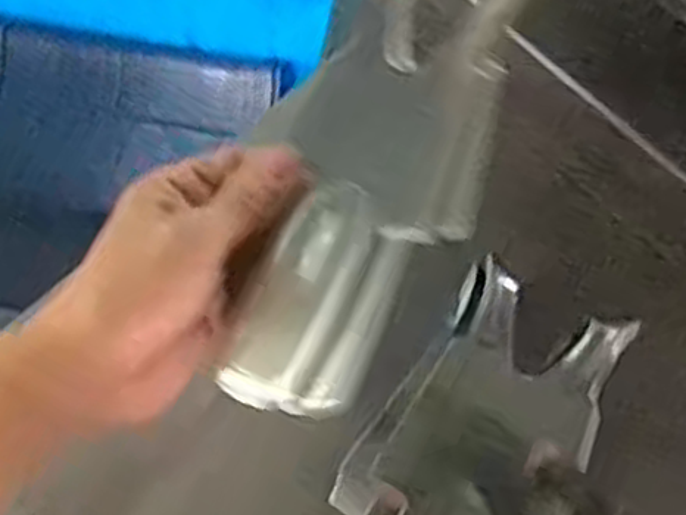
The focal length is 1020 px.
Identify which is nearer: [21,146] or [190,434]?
[190,434]

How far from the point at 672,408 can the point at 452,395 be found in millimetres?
121

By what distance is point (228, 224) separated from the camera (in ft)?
1.138

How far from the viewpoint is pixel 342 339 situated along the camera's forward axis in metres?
0.337

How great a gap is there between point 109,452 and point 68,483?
22 mm

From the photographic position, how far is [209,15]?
616 mm

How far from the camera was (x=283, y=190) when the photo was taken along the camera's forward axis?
0.364 metres

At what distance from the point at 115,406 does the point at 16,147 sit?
332 millimetres

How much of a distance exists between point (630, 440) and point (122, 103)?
1.207ft

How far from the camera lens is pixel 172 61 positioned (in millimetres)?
645

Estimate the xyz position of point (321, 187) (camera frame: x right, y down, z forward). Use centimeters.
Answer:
(-0.8, -2.5, 36.0)

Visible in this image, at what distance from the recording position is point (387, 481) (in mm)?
418

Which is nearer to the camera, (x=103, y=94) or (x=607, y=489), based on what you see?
(x=607, y=489)

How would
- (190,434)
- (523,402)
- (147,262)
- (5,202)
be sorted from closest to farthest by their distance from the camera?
(147,262), (523,402), (190,434), (5,202)

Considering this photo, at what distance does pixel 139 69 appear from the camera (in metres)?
0.642

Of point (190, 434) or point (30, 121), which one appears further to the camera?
point (30, 121)

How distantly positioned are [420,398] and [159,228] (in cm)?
13.9

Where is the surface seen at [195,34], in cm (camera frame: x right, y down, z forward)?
(-9.2, -13.9, 63.4)

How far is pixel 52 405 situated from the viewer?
340mm

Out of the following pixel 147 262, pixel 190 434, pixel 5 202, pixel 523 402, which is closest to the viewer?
pixel 147 262

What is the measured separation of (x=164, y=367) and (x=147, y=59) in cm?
34.0

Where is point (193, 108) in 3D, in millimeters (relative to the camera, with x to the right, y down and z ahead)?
(-95, -95, 645)

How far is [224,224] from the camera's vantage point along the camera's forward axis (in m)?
0.346
